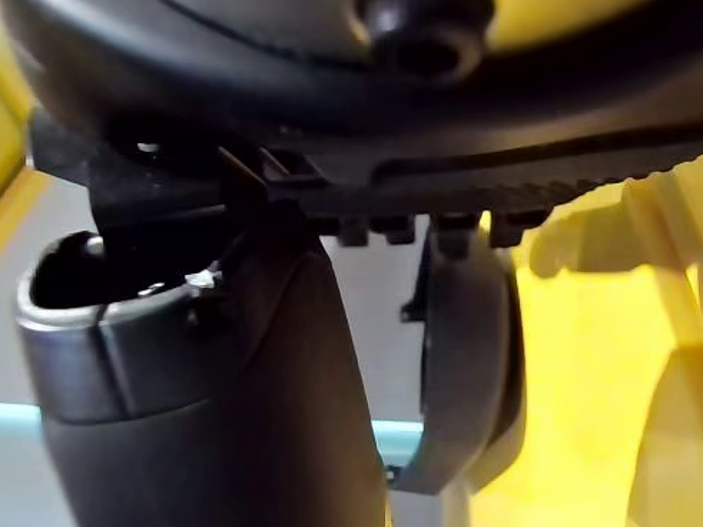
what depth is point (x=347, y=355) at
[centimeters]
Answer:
roughly 7.1 cm
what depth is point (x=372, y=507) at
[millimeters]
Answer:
roughly 71 mm
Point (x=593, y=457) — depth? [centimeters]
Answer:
roughly 12.3 cm
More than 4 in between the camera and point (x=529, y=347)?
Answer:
yep
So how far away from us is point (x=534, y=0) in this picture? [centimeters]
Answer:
roughly 4.7 cm
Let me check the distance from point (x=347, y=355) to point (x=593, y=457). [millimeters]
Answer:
roughly 99 mm
